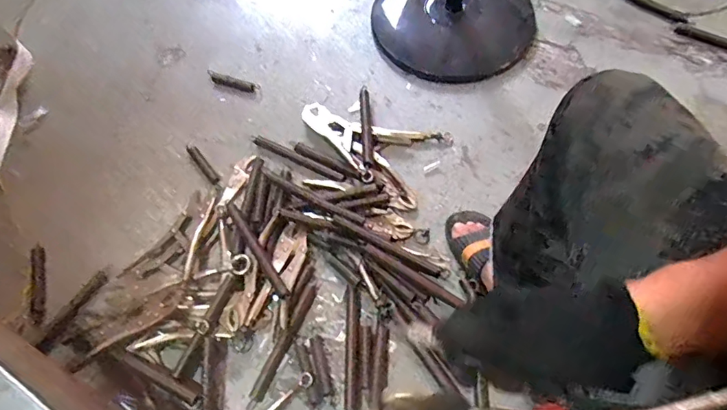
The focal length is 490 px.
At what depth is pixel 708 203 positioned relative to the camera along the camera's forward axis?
0.388 m

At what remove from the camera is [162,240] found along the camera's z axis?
873 millimetres

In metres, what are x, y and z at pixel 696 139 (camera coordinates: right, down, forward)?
(0.279, -0.054, 0.412)

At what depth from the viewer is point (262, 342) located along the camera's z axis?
800 mm

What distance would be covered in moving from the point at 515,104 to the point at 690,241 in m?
0.654

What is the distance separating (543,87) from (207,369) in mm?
840

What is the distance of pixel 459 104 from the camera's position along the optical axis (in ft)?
3.308

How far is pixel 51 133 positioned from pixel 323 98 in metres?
0.565

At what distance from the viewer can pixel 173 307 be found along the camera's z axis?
778 millimetres

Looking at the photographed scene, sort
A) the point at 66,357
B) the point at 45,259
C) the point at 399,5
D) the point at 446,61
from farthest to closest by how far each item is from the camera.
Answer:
the point at 399,5 → the point at 446,61 → the point at 45,259 → the point at 66,357

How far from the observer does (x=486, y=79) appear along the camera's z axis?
3.420 ft

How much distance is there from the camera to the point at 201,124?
1011 mm

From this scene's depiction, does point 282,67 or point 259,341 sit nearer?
point 259,341

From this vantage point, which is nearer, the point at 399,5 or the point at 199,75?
the point at 199,75

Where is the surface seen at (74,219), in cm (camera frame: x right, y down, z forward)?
(-54.6, 2.8, 93.0)

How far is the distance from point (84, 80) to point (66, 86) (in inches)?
1.48

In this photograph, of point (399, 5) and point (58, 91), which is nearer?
point (58, 91)

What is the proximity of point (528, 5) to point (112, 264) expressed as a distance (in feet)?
3.347

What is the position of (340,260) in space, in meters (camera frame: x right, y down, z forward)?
(-0.040, 0.096, 0.856)

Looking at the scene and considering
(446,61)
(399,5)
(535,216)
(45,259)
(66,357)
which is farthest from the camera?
(399,5)

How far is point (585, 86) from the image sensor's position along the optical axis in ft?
1.483

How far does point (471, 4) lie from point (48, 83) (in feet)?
3.103

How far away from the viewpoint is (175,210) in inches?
36.34
